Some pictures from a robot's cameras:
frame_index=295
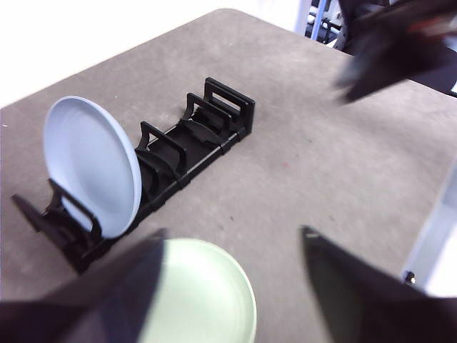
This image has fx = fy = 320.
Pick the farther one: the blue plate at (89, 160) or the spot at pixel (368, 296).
The blue plate at (89, 160)

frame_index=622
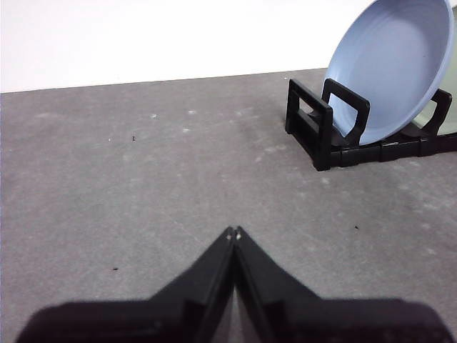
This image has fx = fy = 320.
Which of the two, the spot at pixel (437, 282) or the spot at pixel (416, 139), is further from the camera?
The spot at pixel (416, 139)

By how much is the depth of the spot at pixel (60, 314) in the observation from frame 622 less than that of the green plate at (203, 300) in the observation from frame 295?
37.9cm

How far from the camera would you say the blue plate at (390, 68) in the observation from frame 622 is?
40.7cm

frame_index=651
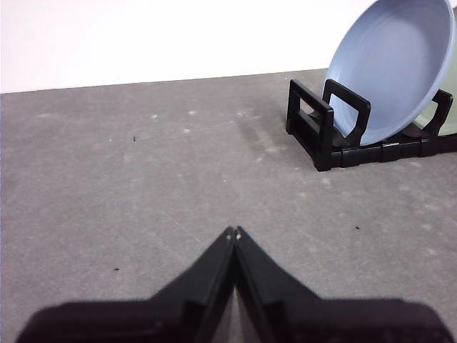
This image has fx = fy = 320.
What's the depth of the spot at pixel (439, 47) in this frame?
33.7cm

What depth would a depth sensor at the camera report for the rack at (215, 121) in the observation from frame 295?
64.8cm

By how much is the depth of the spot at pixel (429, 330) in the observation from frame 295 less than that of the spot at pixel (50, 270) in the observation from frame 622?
20.7cm

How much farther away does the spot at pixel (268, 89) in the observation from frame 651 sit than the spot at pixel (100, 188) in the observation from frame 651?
28.4cm

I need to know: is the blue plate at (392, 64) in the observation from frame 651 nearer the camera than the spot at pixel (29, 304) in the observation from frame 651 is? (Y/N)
N

